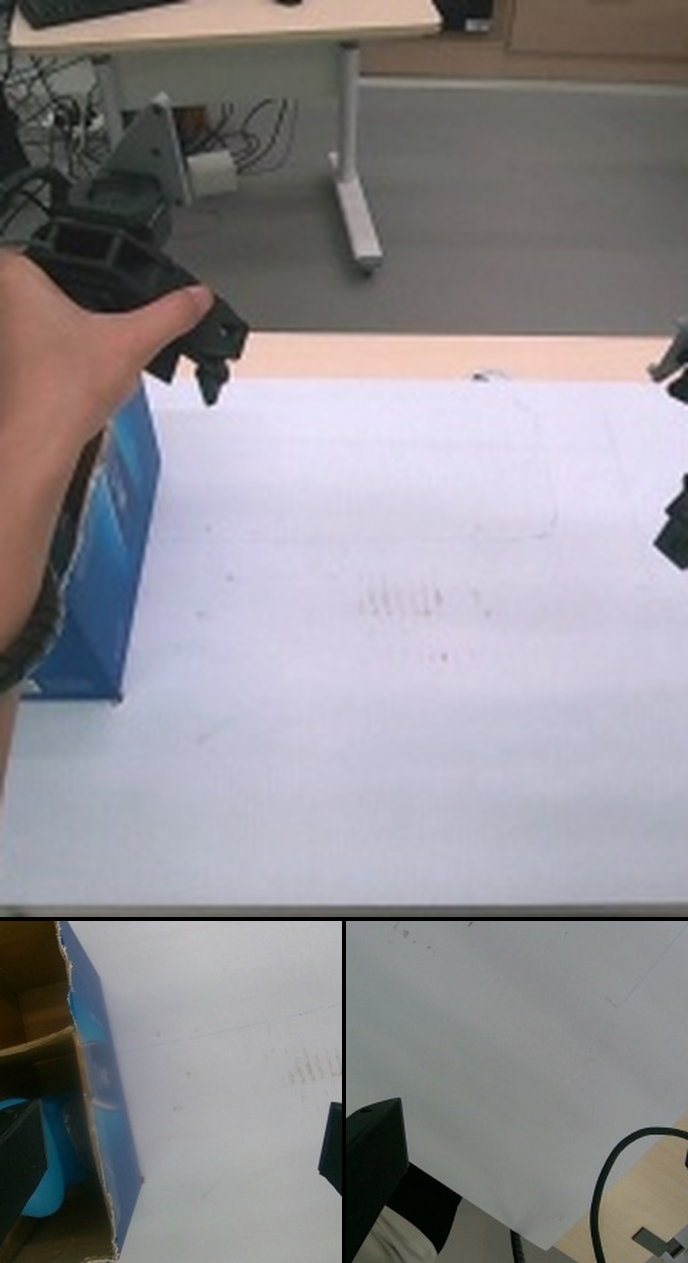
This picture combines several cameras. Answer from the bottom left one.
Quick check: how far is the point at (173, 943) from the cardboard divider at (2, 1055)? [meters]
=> 0.237 m
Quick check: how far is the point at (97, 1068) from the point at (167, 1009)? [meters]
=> 0.153 m
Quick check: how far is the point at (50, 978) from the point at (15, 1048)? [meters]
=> 0.161 m
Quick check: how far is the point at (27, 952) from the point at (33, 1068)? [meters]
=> 0.120 m
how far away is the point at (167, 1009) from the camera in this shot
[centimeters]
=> 34.6 cm
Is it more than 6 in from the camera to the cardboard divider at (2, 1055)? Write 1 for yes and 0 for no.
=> 1
